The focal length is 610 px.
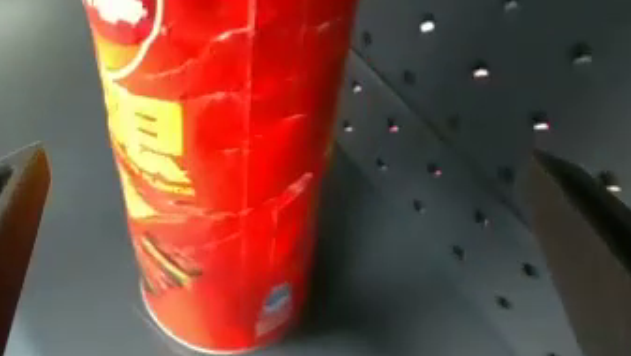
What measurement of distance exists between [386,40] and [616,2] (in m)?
0.096

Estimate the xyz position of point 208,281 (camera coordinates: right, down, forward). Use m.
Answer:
(-0.031, 0.031, 0.175)

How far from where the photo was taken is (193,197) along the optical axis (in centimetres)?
14.0

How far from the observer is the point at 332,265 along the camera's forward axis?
260mm

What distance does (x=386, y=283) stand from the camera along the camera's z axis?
0.258m

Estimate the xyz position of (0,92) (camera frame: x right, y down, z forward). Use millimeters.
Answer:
(-166, -45, 306)

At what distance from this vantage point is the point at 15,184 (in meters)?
0.099

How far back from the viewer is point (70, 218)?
10.41 inches

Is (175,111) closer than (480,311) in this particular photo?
Yes

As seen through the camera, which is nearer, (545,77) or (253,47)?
(253,47)

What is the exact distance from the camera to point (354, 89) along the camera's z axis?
0.276m

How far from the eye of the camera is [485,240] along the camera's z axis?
23.7 cm

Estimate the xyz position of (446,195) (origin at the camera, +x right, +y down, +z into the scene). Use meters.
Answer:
(0.051, 0.007, 0.248)

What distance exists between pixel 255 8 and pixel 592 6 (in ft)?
0.354

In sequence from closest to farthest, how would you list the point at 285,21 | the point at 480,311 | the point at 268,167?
1. the point at 285,21
2. the point at 268,167
3. the point at 480,311

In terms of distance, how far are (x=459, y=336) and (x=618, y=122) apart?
0.111 meters

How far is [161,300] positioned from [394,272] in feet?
0.342

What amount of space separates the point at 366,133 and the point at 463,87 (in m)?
0.069

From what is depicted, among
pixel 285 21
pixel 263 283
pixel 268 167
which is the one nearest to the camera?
pixel 285 21

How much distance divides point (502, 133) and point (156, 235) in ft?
0.395

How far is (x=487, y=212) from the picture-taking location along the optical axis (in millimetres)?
231

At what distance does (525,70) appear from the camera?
7.68 inches
